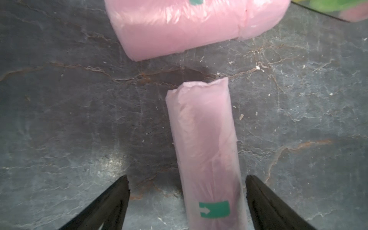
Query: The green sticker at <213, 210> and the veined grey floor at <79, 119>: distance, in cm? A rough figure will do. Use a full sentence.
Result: A straight line from the green sticker at <213, 210> to the veined grey floor at <79, 119> would be 12 centimetres long.
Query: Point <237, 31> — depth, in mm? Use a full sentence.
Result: Looking through the camera, point <237, 31> is about 92 millimetres away.
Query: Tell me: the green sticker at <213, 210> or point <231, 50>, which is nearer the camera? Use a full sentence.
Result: From the camera's viewpoint, the closer of the green sticker at <213, 210> and point <231, 50> is the green sticker at <213, 210>.
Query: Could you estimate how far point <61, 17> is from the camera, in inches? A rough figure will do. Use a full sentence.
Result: The camera is separated from point <61, 17> by 4 inches.
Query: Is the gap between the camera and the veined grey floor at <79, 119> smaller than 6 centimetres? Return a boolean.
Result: false
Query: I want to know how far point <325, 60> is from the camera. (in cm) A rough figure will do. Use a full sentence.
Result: From the viewpoint of this photo, point <325, 60> is 16 centimetres away.
